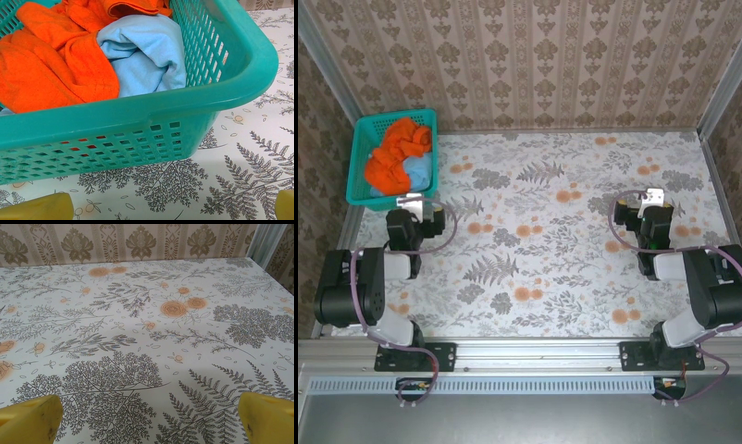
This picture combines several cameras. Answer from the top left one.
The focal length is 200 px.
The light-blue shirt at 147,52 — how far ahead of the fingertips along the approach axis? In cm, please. 11.8cm
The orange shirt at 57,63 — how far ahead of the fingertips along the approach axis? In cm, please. 12.8cm
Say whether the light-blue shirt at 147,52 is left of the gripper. yes
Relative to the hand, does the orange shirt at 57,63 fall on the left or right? left
